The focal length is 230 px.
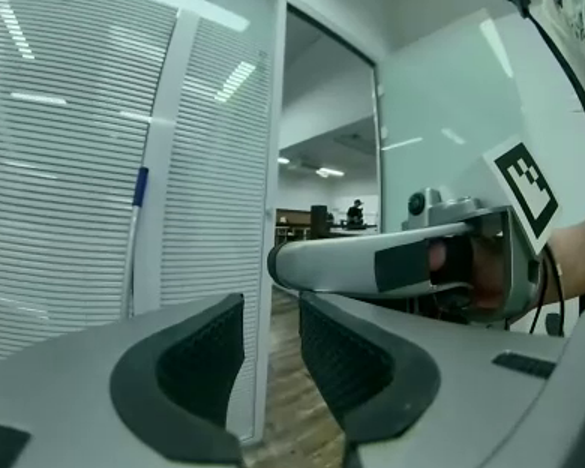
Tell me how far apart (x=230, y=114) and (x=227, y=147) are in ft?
0.485

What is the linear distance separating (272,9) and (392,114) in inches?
44.60

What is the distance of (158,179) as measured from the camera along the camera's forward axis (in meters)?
0.692

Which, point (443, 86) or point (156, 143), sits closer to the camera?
point (156, 143)

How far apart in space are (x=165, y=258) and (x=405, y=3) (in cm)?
313.7

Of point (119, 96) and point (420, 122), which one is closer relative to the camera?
point (119, 96)

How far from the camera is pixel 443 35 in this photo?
1.068 m

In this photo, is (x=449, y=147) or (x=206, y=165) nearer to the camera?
(x=206, y=165)

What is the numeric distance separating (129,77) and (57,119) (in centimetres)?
30.0

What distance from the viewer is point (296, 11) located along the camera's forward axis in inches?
38.76

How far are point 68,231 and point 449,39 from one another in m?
2.312

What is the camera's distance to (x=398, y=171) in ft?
5.055

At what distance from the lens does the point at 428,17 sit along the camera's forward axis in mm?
1428

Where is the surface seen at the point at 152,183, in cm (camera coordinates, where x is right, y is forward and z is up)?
(-48.5, 68.2, 15.8)

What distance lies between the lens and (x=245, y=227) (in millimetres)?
937

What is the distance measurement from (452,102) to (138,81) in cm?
174.8

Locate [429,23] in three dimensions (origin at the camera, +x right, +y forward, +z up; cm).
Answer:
(142.5, 144.2, 192.0)

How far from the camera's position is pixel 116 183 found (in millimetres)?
612

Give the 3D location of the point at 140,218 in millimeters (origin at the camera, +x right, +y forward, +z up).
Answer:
(-516, 677, 35)

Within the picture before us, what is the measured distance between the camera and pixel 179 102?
0.690m

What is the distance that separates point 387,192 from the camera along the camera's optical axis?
1620 mm
